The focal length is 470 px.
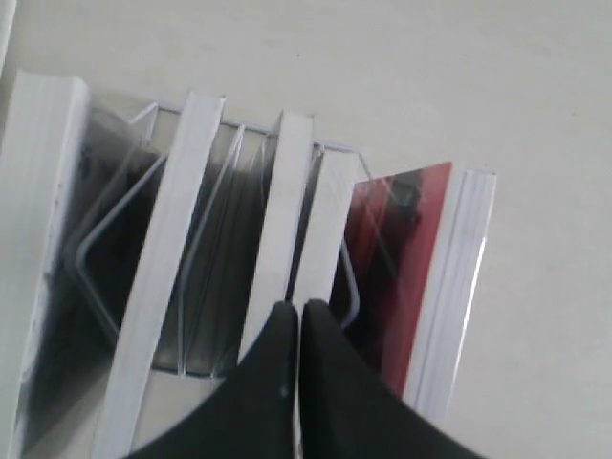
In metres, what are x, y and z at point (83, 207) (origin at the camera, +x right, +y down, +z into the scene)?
(-0.078, -0.001, 0.168)

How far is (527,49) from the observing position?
0.396m

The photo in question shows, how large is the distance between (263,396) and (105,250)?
0.143 metres

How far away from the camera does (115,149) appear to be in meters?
0.198

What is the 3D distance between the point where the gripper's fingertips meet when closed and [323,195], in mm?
51

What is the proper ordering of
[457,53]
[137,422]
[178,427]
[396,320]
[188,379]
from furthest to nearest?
[457,53], [188,379], [396,320], [137,422], [178,427]

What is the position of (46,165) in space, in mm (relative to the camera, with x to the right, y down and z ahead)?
(-78, -13, 144)

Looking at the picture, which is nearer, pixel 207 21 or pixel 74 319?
pixel 74 319

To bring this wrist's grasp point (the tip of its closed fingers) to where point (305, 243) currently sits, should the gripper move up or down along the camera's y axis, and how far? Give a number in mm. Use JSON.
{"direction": "up", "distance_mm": 21}

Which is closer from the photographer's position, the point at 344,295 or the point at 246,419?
the point at 246,419

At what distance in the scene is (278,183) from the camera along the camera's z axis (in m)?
0.152

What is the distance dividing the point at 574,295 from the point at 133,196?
0.355 metres

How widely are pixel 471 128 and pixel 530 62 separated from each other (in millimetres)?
76

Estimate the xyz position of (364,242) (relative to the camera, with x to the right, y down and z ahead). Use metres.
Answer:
(0.029, 0.016, 0.230)

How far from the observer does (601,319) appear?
39.4 cm

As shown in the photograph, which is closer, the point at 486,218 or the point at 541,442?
the point at 486,218

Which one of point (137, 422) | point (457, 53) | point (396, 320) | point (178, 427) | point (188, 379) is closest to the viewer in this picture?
point (178, 427)

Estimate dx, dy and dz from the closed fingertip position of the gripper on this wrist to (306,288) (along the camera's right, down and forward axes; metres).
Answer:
(0.001, -0.007, 0.031)

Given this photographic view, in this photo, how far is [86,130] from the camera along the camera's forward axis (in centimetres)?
15.7

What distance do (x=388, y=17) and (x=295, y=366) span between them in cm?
34.9

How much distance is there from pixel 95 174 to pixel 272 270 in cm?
7.8

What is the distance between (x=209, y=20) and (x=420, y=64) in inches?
6.70

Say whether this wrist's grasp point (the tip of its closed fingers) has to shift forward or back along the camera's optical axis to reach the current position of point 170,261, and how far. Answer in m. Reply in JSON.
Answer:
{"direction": "forward", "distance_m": 0.025}

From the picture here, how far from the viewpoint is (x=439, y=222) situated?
0.156 meters

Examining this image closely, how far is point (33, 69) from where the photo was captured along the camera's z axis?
0.346 meters

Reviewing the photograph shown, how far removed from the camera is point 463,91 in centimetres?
38.8

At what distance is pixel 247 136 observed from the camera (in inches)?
14.39
